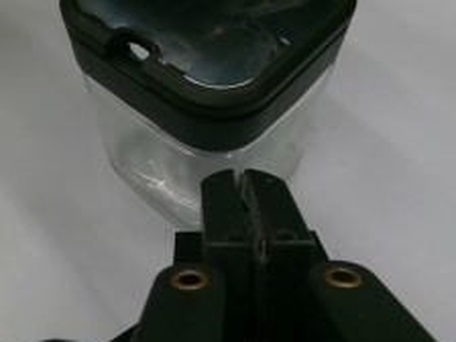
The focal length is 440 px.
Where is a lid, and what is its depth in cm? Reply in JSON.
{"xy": [208, 11], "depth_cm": 12.8}
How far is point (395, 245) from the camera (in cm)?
18.4
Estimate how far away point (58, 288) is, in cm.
17.4
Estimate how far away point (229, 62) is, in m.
0.118
